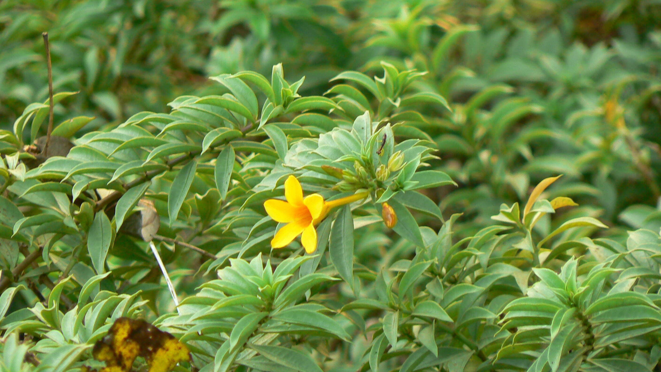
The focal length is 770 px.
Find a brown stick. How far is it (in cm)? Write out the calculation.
Pixel: (49, 93)
Edges: (47, 32), (47, 157)
Apparent size = 157 - 32 = 125 px
Physical size ≈ 13.5 cm
Distance from the camera = focal length × physical size / apparent size = 770 × 13.5 / 125 = 83.2 cm
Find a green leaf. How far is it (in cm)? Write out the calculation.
Pixel: (343, 245)
Edges: (342, 208), (344, 280)
Apparent size = √((344 - 342)² + (280 - 208)²) = 72 px
Physical size ≈ 6.9 cm
Distance from the camera = focal length × physical size / apparent size = 770 × 6.9 / 72 = 73.8 cm
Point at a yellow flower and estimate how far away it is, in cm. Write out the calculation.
Pixel: (302, 214)
Edges: (271, 240), (365, 191)
Apparent size = √((365 - 271)² + (240 - 191)²) = 106 px
Physical size ≈ 9.8 cm
Distance from the camera = focal length × physical size / apparent size = 770 × 9.8 / 106 = 71.2 cm
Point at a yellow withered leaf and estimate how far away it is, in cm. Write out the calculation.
Pixel: (538, 192)
Edges: (523, 216), (560, 175)
Apparent size = √((560 - 523)² + (216 - 175)²) = 55 px
Physical size ≈ 6.2 cm
Distance from the camera = focal length × physical size / apparent size = 770 × 6.2 / 55 = 86.8 cm
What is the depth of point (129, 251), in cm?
87.6
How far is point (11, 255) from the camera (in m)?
0.81
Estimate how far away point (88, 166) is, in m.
0.77
